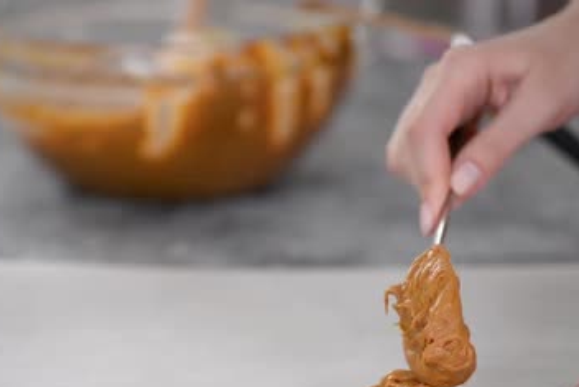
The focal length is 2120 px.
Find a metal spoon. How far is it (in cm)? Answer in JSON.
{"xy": [454, 150], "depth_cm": 110.1}
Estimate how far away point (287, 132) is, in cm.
129.7
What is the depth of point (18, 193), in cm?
136.7
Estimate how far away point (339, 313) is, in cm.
117.2
